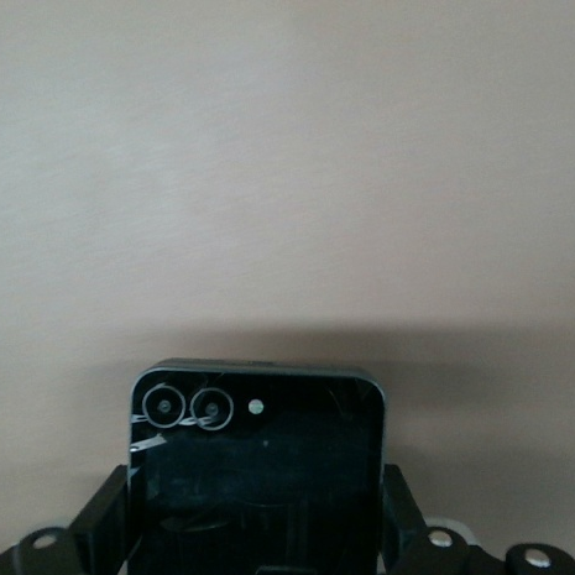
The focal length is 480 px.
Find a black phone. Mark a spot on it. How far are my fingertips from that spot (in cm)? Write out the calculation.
Where the fingertips would meet: pixel (256, 483), depth ≈ 16.4 cm
Black phone: pixel (256, 456), depth ≈ 13.1 cm
Ahead = object depth − fingertip depth = 13.1 − 16.4 = -3.3 cm
Right of the fingertips ≈ 0.2 cm
Down from the fingertips ≈ -2.0 cm
Straight-line distance = √(ahead² + right² + down²) = √((-3.3)² + 0.2² + (-2.0)²) = 3.9 cm
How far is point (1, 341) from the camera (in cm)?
16.8
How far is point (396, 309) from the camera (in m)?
0.17
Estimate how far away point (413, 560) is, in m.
0.10
